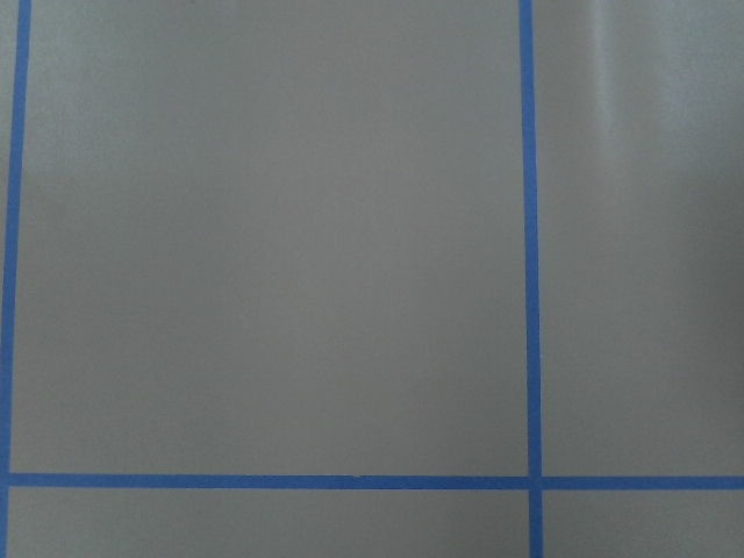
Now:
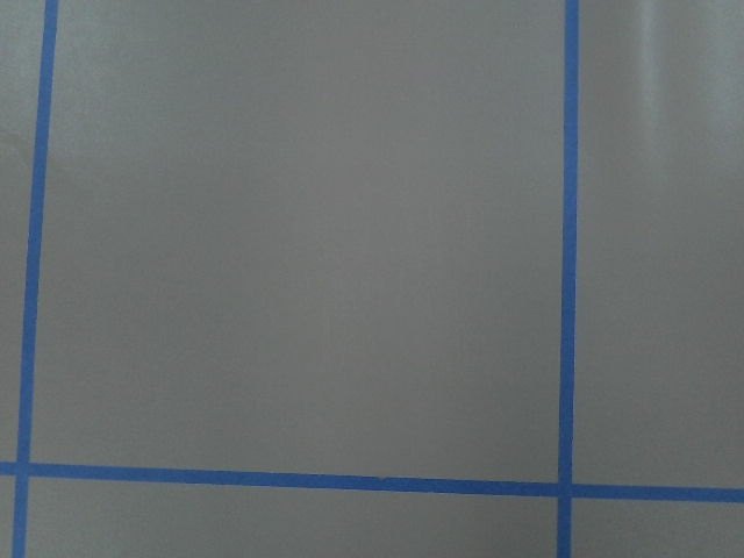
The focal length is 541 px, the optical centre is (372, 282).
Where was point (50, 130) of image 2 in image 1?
[24, 147]
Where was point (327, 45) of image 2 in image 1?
[292, 59]
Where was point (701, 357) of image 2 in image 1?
[662, 349]
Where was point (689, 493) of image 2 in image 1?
[655, 481]
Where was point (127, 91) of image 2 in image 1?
[99, 107]
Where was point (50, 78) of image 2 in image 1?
[23, 96]
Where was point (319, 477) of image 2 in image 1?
[295, 478]
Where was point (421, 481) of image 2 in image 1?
[395, 479]
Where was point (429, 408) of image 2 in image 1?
[401, 407]
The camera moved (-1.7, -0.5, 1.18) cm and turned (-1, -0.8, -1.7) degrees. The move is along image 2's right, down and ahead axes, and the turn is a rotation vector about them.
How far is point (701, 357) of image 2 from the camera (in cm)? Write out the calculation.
In image 1: (662, 349)
Lens distortion: small
Corrected for the turn = (662, 349) rotated by (1, 0.8, 1.7) degrees = (669, 349)
Parallax in x = 669 - 701 = -32 px
Pixels from centre = 669 - 372 = 297 px
Depth = (focal length * move right - pixels from centre * move ahead) / parallax = (541 * (-1.7) - 297 * 1.18) / (-32) = (-919.7 - 350.46) / (-32) = -1270.16 / (-32) = 39.7 cm
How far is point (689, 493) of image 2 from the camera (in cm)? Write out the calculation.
In image 1: (655, 481)
Lens distortion: small
Corrected for the turn = (655, 481) rotated by (1, 0.8, 1.7) degrees = (657, 480)
Parallax in x = 657 - 689 = -32 px
Pixels from centre = 657 - 372 = 285 px
Depth = (focal length * move right - pixels from centre * move ahead) / parallax = (541 * (-1.7) - 285 * 1.18) / (-32) = (-919.7 - 336.3) / (-32) = -1256 / (-32) = 39.2 cm
